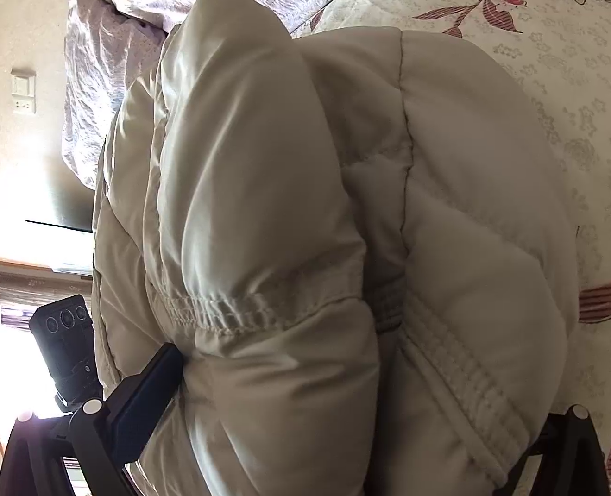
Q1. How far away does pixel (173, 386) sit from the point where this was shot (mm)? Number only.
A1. 92

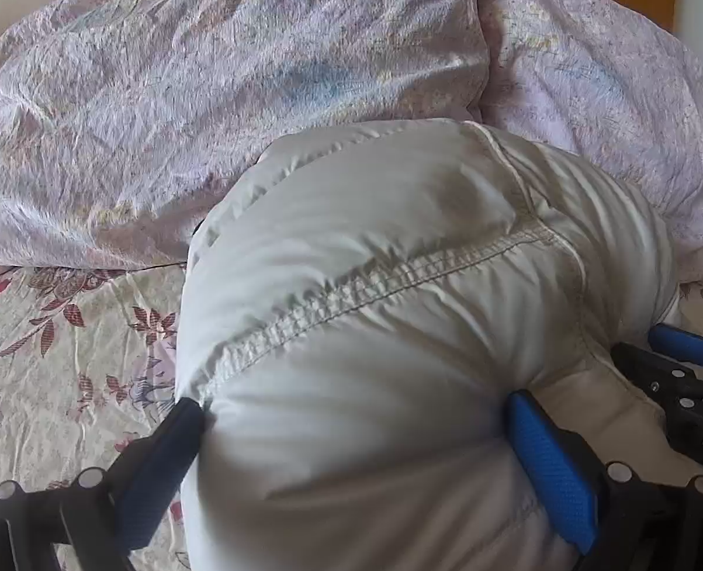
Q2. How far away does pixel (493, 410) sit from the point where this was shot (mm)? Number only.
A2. 100

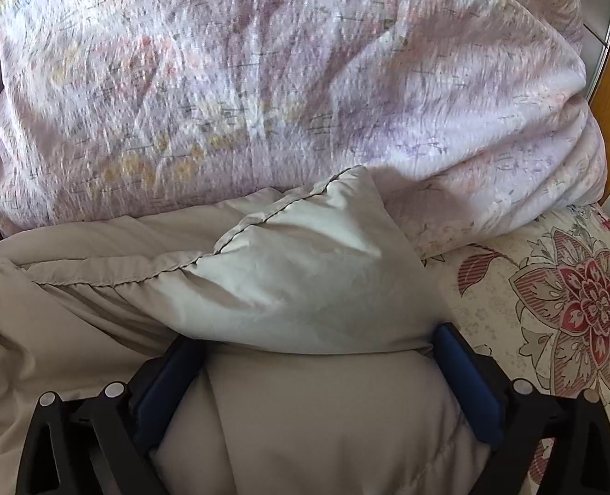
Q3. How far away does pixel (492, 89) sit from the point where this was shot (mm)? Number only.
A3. 100

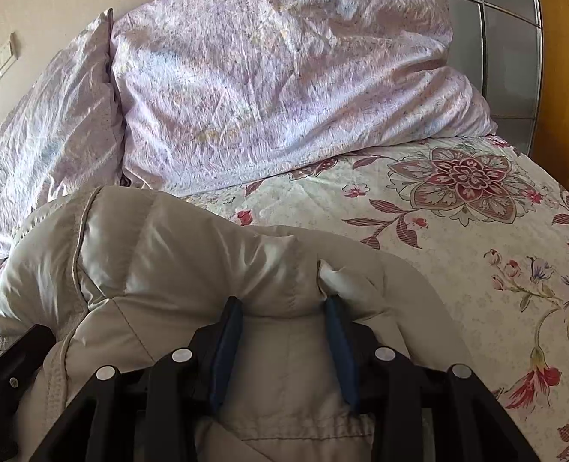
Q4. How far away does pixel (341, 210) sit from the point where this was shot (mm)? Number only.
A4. 246

